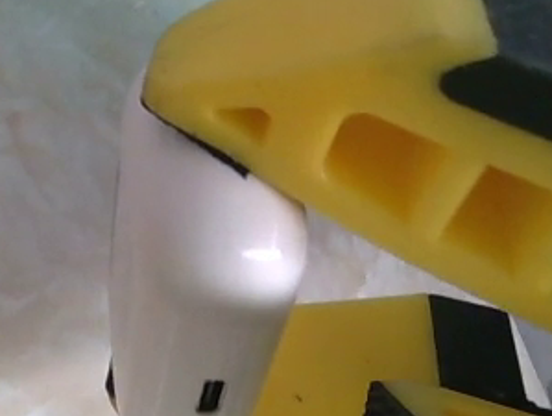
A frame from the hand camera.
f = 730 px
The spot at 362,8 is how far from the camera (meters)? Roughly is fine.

0.07m

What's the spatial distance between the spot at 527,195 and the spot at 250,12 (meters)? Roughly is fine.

0.03m

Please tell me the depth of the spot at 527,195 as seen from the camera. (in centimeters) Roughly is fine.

7cm

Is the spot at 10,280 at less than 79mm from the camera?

No

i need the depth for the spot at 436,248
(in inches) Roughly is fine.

3in

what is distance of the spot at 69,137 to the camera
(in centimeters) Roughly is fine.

24cm

